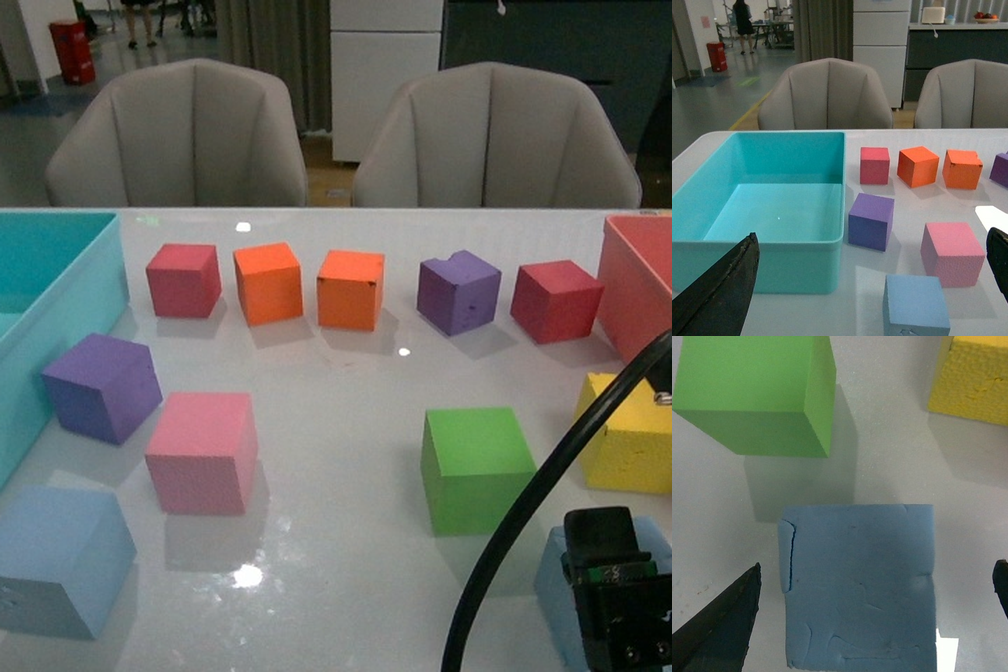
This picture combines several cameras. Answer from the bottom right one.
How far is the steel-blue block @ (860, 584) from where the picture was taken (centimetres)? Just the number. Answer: 10.3
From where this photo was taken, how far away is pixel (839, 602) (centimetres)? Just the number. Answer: 10.3
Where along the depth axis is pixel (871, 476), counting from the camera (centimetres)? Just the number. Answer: 18.1
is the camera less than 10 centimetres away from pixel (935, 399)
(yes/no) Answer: No
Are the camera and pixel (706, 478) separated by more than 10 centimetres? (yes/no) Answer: Yes
